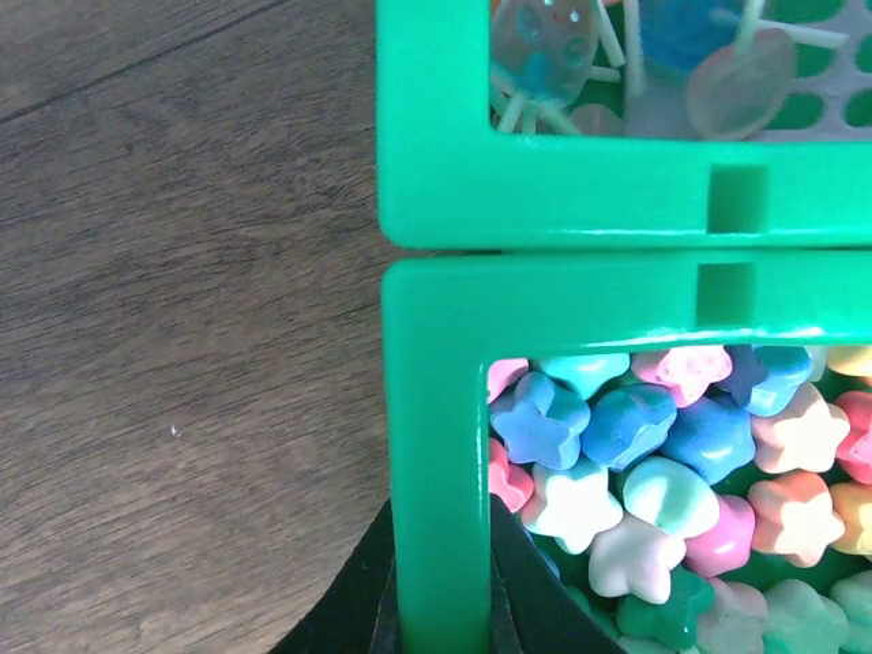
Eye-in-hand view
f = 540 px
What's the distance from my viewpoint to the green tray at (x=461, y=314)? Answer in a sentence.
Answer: The photo places the green tray at (x=461, y=314) at a depth of 51 mm.
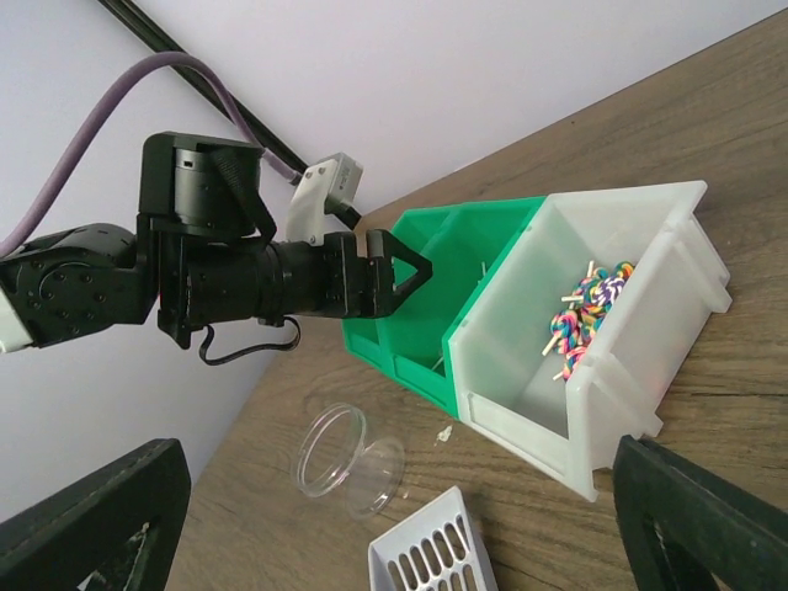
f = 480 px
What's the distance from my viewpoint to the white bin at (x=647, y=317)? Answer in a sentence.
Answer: The photo places the white bin at (x=647, y=317) at a depth of 260 mm.
